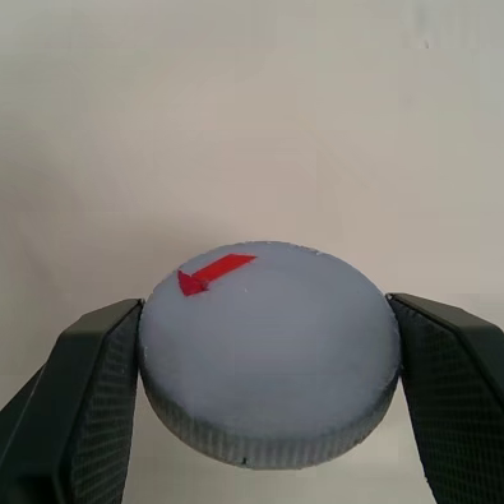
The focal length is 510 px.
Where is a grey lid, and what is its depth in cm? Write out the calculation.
Position in the image: (269, 348)
Opposite edges: (139, 355), (401, 355)
Span in the image = 401 - 139 = 262 px
Actual span ≈ 4.6 cm
Depth = focal length * actual span / span in the image = 510 * 4.6 / 262 = 9.0 cm
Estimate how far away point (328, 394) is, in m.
0.081
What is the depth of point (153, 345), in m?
0.090
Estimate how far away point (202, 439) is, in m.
0.078
